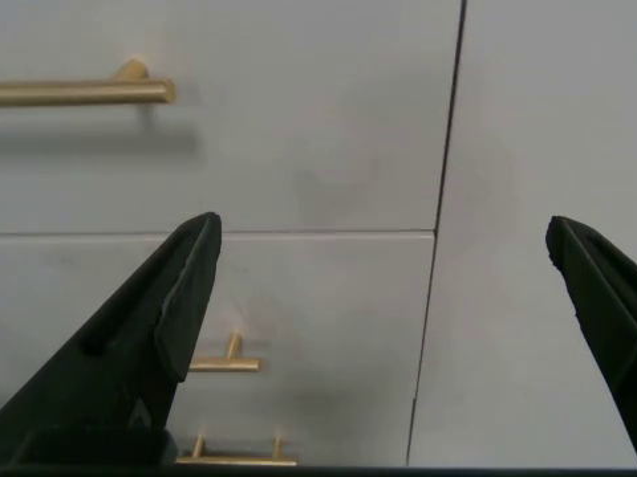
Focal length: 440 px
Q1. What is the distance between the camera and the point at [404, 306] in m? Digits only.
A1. 0.369

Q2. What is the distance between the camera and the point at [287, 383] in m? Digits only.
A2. 0.476

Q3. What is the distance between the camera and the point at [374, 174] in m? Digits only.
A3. 0.274

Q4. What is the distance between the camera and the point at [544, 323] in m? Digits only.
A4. 0.382

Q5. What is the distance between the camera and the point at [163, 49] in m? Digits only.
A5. 0.225

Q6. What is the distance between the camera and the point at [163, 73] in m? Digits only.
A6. 0.234

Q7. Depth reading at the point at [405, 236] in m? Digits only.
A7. 0.311

